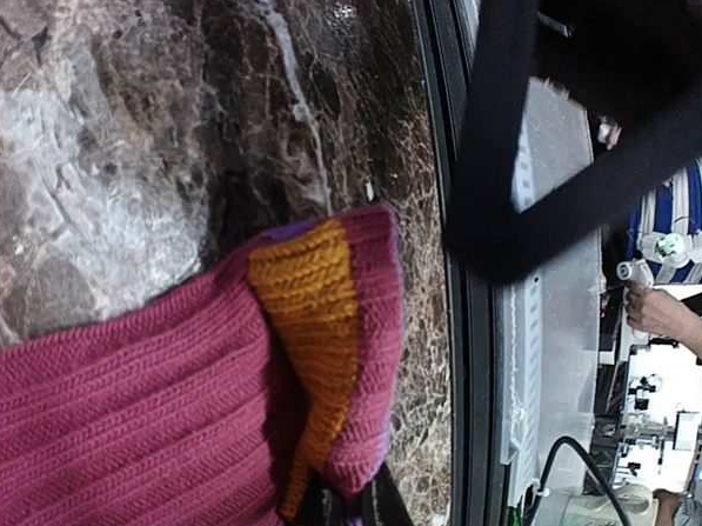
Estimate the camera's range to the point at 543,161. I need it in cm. 26.8 cm
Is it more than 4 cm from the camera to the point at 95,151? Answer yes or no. yes
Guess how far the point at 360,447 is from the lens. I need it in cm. 7.6 cm
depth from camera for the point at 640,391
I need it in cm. 241.9 cm
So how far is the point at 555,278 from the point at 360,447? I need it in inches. 10.1 in
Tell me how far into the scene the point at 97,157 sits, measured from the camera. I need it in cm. 6.0 cm
